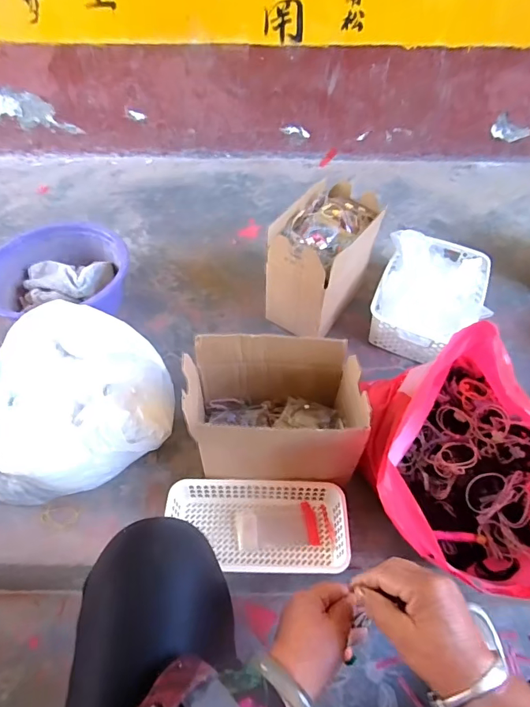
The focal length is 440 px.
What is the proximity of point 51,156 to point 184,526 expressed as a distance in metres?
1.400

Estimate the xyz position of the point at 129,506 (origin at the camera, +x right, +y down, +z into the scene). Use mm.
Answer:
(-219, 248, 712)

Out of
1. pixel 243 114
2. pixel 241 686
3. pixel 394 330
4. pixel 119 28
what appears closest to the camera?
pixel 241 686

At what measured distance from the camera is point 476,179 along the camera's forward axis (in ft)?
4.725

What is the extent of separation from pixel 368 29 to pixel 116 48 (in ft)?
2.197

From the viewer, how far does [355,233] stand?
83.4 centimetres

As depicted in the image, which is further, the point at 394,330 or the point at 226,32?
the point at 226,32

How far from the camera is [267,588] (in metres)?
0.782

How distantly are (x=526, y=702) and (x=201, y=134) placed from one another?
143.7 centimetres

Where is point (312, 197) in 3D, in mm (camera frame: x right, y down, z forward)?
(95, -316, 893)

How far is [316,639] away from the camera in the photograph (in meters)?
0.371

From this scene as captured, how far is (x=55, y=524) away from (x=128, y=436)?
0.196 m

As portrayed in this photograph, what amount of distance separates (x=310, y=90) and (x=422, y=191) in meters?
0.445

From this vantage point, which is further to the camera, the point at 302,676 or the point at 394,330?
the point at 394,330

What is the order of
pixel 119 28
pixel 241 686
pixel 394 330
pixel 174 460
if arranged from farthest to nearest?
pixel 119 28 > pixel 394 330 > pixel 174 460 > pixel 241 686

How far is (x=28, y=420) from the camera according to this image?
681mm

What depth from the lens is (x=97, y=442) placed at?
2.118ft

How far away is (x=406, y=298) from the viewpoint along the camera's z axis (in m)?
0.913

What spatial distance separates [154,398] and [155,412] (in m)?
0.036

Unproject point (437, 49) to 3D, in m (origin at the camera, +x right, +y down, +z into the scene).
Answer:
(0.469, -0.827, 1.200)

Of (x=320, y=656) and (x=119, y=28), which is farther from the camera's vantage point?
(x=119, y=28)

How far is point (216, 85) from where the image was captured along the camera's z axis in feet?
4.124

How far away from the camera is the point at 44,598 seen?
78.0 centimetres
